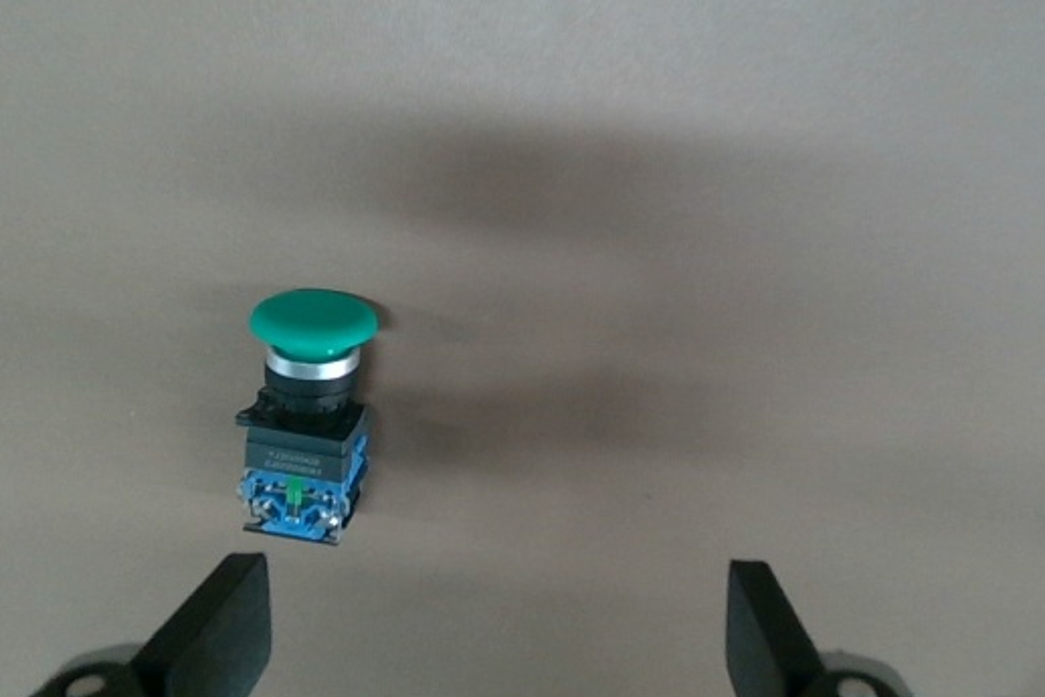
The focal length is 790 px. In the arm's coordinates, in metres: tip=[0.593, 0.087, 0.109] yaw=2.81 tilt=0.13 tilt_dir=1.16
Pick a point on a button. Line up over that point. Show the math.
Button: at (308, 415)
Going straight down, the gripper lands at: (525, 386)
Error right in the picture ≈ -0.067 m
Error up in the picture ≈ 0.001 m
Picture right, in the arm's axes = (cos(yaw), sin(yaw)) = (cos(2.81), sin(2.81)) = (-0.946, 0.326)
Picture up, in the arm's axes = (-sin(yaw), cos(yaw)) = (-0.326, -0.946)
Move = error right · picture right + error up · picture up = -0.067 · (-0.946, 0.326) + 0.001 · (-0.326, -0.946) = (0.063, -0.023) m
Target = tip + move = (0.593, 0.087) + (0.063, -0.023) = (0.656, 0.064) m
Length of the move = √(0.063² + (-0.023)²) = 0.067 m
Already lined up (within 0.02 m)? 0.067 ≥ 0.02, so no
